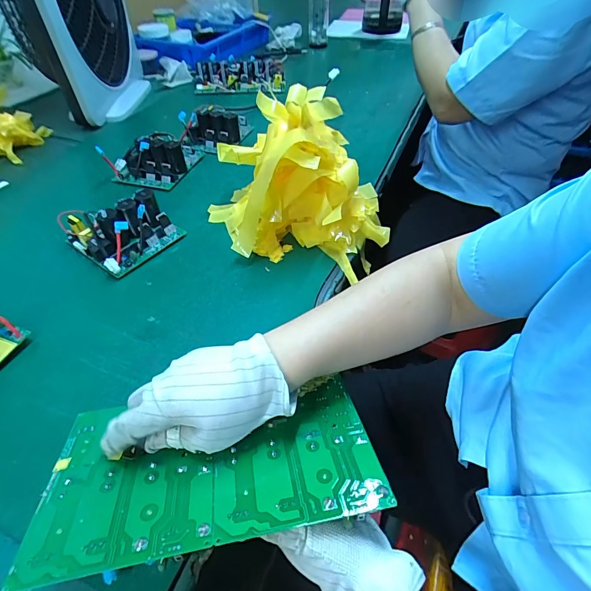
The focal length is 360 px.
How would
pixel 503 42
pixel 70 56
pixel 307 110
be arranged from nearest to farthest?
pixel 307 110, pixel 503 42, pixel 70 56

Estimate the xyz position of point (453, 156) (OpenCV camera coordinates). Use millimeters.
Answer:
(371, -328, 845)

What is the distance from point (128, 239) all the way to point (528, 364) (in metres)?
0.513

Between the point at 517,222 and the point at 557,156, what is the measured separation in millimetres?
639

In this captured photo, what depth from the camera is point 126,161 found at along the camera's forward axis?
0.682m

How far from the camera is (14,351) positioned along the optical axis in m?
0.406

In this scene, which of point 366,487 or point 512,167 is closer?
point 366,487

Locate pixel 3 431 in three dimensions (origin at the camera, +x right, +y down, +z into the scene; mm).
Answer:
(-284, 133, 350)

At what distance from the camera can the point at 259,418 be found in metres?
0.271

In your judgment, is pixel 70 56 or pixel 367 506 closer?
pixel 367 506

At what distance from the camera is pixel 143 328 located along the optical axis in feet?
1.419

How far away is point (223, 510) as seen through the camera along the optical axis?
24.1 cm

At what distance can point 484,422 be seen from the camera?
37.6 centimetres

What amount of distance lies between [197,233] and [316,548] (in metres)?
0.446

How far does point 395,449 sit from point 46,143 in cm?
91.8

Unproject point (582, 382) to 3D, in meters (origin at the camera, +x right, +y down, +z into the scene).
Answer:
(0.182, 0.055, 0.228)

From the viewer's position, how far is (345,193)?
1.584ft

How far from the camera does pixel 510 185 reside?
760 mm

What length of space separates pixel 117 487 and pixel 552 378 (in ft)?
1.030

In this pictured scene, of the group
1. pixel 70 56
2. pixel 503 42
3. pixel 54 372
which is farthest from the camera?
pixel 70 56

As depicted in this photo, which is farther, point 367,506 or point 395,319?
point 395,319

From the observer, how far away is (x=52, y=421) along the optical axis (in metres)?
0.355

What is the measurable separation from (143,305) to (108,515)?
10.26 inches
